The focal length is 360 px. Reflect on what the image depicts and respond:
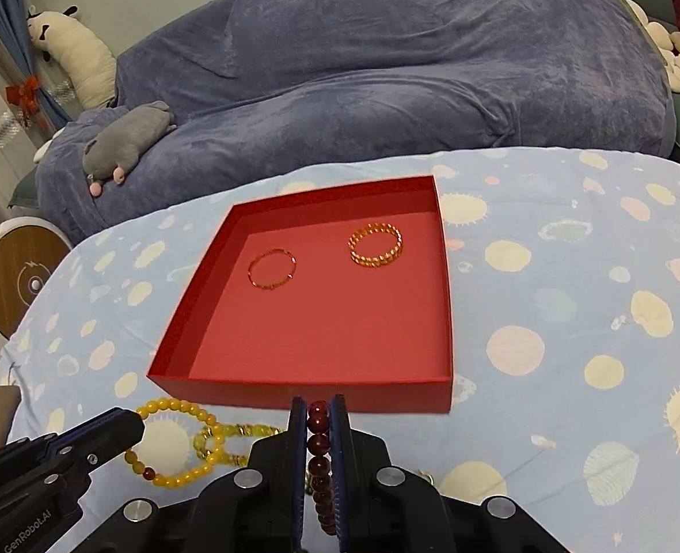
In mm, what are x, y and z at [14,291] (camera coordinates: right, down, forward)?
(-1096, 4, 833)

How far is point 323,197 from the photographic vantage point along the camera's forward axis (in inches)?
15.84

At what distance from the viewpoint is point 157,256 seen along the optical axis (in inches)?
19.47

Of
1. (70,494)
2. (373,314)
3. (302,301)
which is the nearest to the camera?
(70,494)

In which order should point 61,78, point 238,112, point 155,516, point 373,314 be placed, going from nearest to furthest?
1. point 155,516
2. point 373,314
3. point 238,112
4. point 61,78

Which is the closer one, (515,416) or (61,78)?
(515,416)

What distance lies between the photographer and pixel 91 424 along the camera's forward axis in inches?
5.30

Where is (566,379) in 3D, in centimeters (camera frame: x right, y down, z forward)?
(17.2, 7.1, 22.1)

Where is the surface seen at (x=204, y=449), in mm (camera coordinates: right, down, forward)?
(-111, 140, 253)

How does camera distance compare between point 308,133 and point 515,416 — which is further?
point 308,133

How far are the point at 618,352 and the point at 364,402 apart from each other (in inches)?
8.39

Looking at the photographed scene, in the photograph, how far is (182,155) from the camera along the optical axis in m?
1.004

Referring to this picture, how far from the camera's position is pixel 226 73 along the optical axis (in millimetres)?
1242

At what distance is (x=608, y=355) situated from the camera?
8.72 inches

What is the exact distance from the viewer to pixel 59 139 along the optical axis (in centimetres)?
107.9

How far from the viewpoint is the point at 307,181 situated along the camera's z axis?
0.523 metres

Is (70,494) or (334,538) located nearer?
(70,494)

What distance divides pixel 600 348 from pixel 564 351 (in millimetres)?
35

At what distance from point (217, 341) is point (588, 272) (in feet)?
1.215

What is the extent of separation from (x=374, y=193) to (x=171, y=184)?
853 mm

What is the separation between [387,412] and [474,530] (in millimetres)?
188

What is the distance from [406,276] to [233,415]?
0.656 feet

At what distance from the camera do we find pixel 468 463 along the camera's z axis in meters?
0.201
